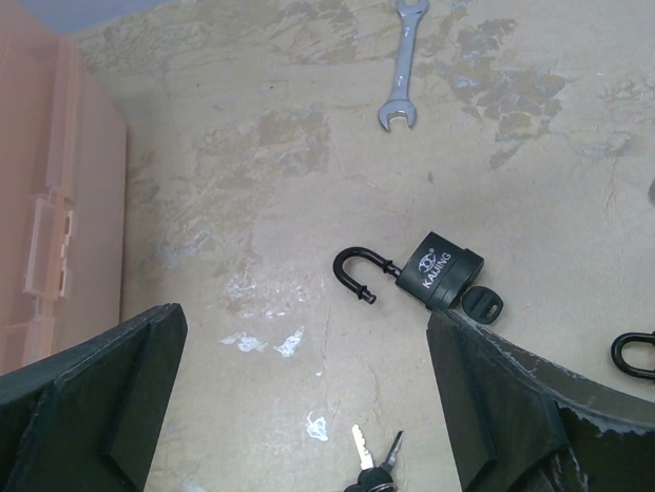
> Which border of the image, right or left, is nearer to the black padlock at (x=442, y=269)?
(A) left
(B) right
(B) right
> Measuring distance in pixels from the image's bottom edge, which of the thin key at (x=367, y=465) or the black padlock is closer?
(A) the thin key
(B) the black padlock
(A) the thin key
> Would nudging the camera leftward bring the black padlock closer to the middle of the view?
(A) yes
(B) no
(B) no
